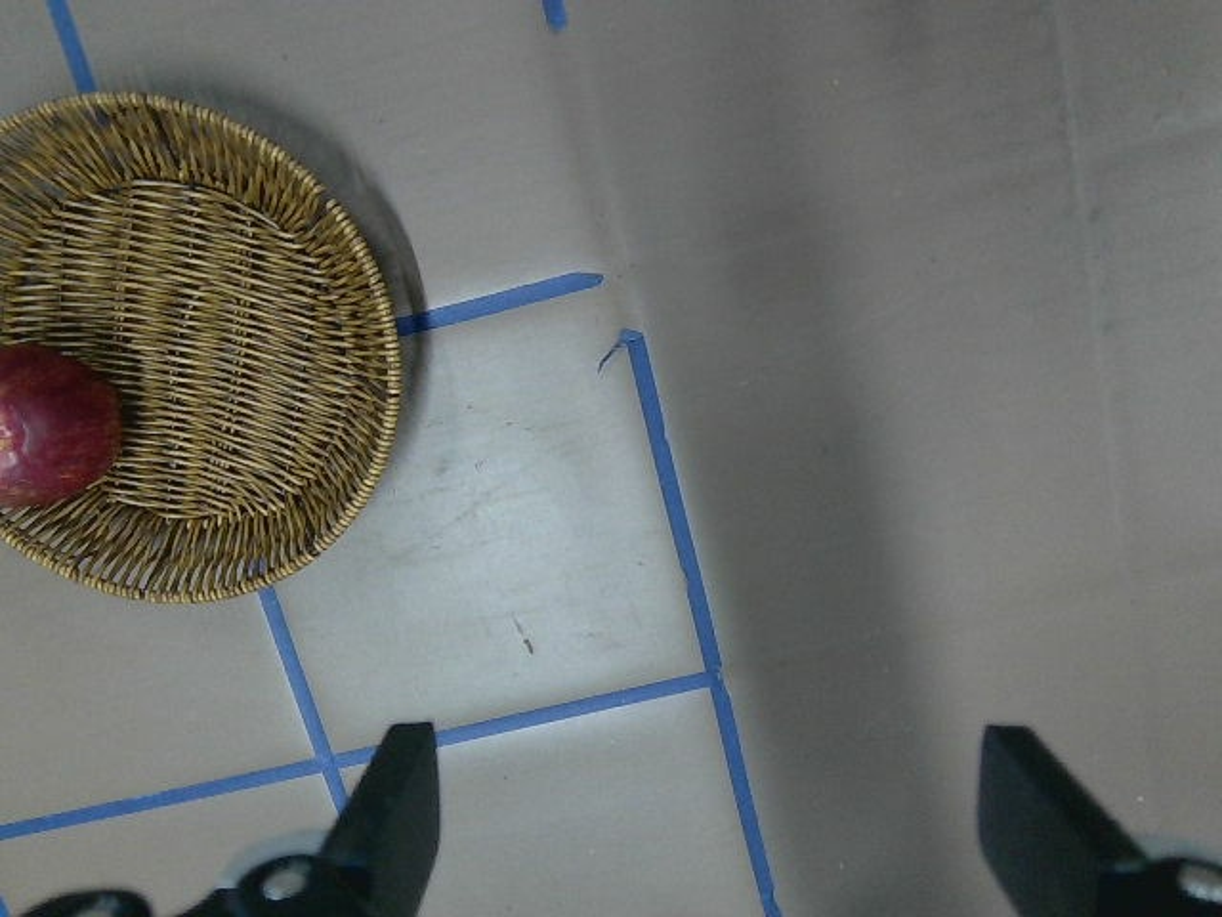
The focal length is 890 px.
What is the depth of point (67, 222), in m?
0.454
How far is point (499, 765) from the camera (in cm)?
54.3
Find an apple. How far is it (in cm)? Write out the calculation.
Position in the image: (58, 405)
Endpoints: (60, 354), (60, 499)
Span in the image = 499 − 354 = 145 px
Real span ≈ 7.2 cm
Depth = focal length × real span ÷ span in the image = 890 × 7.2 ÷ 145 = 44.2 cm
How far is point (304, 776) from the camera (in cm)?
54.5
